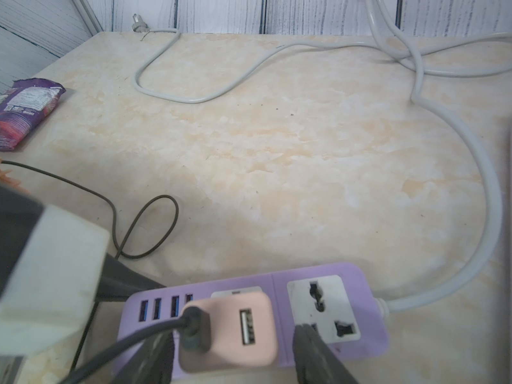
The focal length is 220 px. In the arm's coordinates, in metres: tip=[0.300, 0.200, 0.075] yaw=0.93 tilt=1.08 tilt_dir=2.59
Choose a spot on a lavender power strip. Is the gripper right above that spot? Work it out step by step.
Lavender power strip: pixel (369, 346)
Going straight down, the gripper lands at: (234, 323)
Offset right in the image: about 0.064 m
Offset up in the image: about -0.006 m
Image right, in the arm's axes = (cos(yaw), sin(yaw)) = (cos(0.93), sin(0.93)) = (0.598, 0.802)
Image up, in the arm's axes = (-sin(yaw), cos(yaw)) = (-0.802, 0.598)
Move = offset right * image right + offset up * image up = 0.064 * (0.598, 0.802) + (-0.006) * (-0.802, 0.598) = (0.043, 0.048) m
New position = tip + move = (0.300, 0.200) + (0.043, 0.048) = (0.343, 0.248) m
Distance to move = sqrt(0.043^2 + 0.048^2) = 0.064 m
Lined up (within 0.02 m)? 0.064 >= 0.02, so no
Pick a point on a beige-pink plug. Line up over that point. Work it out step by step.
Beige-pink plug: pixel (243, 332)
Going straight down, the gripper lands at: (234, 323)
Offset right in the image: about 0.005 m
Offset up in the image: about -0.004 m
Image right, in the arm's axes = (cos(yaw), sin(yaw)) = (cos(0.93), sin(0.93)) = (0.598, 0.802)
Image up, in the arm's axes = (-sin(yaw), cos(yaw)) = (-0.802, 0.598)
Move = offset right * image right + offset up * image up = 0.005 * (0.598, 0.802) + (-0.004) * (-0.802, 0.598) = (0.006, 0.002) m
New position = tip + move = (0.300, 0.200) + (0.006, 0.002) = (0.306, 0.202) m
Distance to move = sqrt(0.006^2 + 0.002^2) = 0.006 m
Lined up to begin with (within 0.02 m)? 0.006 < 0.02, so yes
